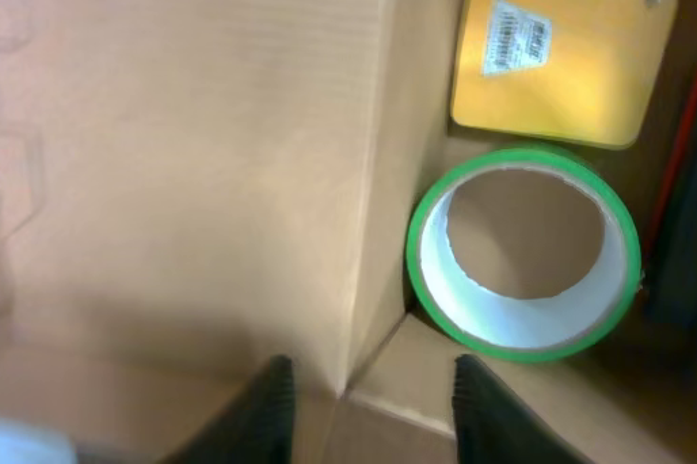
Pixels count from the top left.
To place the cardboard box @ (198, 113) at the yellow pack, the robot would have to move it horizontally to the right in the image.
The side of the image the tape roll must move toward to reach the cardboard box @ (198, 113) is the left.
Looking at the image, the tape roll is positioned relative to the yellow pack in this vertical direction: down.
Toward the yellow pack, the cardboard box @ (198, 113) must move in the image in this vertical direction: up.
